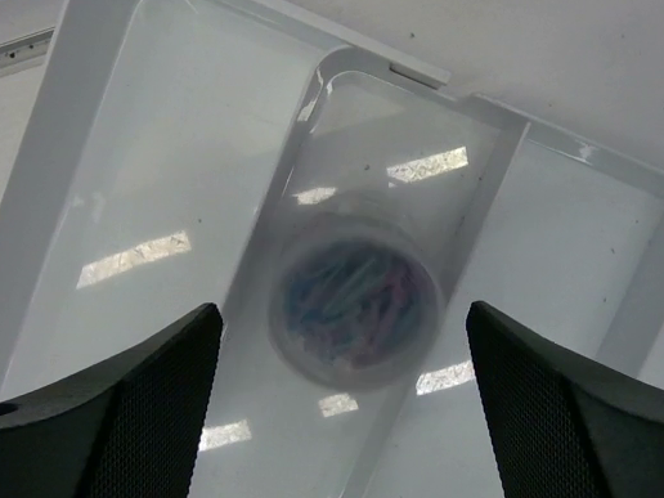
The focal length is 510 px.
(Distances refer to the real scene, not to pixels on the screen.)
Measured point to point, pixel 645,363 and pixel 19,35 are thirty centimetres apart.
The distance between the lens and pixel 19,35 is twenty-two centimetres.
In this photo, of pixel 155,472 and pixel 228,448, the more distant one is pixel 228,448.
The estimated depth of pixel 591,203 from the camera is twenty-two centimetres.
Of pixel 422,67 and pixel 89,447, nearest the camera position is pixel 89,447.
